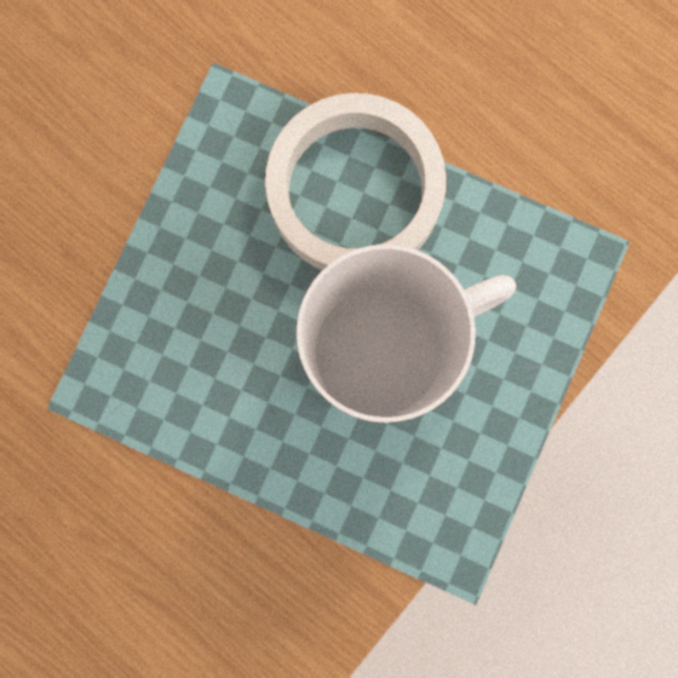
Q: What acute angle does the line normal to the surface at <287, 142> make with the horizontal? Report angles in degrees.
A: 89 deg
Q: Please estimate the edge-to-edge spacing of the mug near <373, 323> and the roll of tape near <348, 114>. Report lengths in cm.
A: 0.6 cm
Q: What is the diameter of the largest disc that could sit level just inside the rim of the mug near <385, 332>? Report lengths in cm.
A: 7.5 cm
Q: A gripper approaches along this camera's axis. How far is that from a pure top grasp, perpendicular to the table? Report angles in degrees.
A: 6 deg
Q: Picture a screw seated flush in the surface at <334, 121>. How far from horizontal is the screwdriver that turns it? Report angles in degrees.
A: 1 deg
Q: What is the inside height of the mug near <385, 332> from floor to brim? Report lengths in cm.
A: 9.6 cm
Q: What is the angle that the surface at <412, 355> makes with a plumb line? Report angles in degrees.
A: 90 deg
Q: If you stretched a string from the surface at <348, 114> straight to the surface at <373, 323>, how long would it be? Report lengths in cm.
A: 11.6 cm
